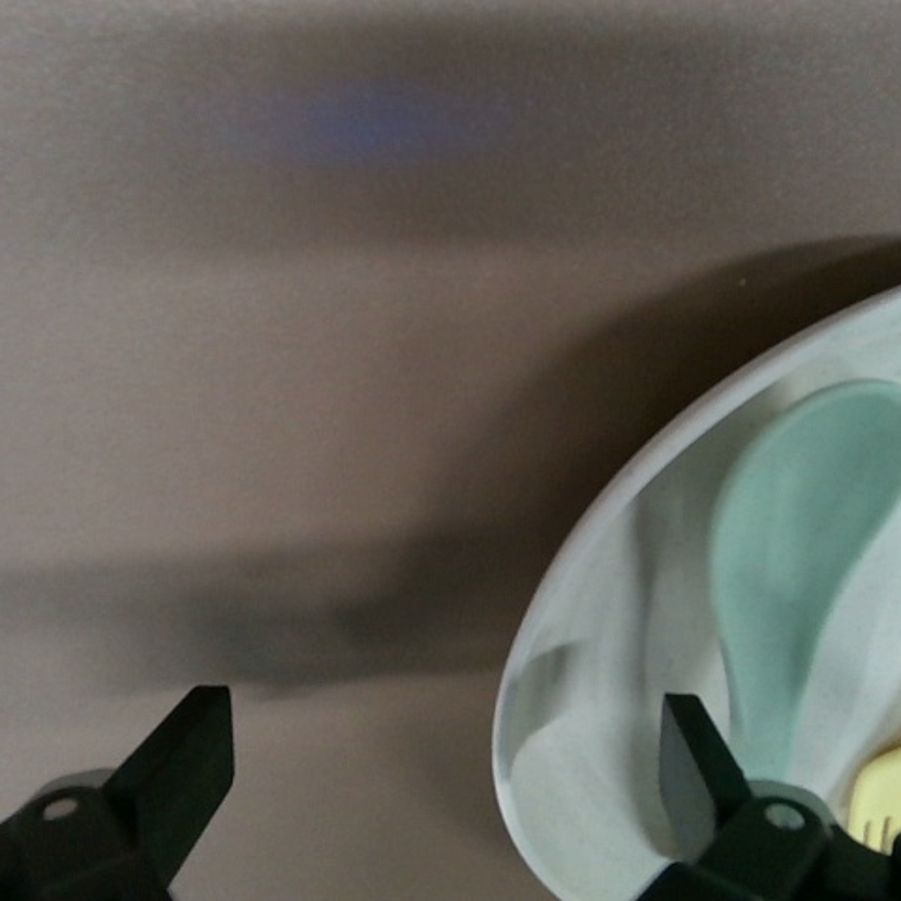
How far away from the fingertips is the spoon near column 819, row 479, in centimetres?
Close to 9.7 cm.
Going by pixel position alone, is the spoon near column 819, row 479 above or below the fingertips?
The spoon near column 819, row 479 appears above the fingertips in the frame.
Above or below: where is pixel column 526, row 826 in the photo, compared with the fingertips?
Pixel column 526, row 826 appears below the fingertips in the photo.
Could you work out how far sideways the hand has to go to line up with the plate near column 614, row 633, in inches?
Close to 1.5 in right.
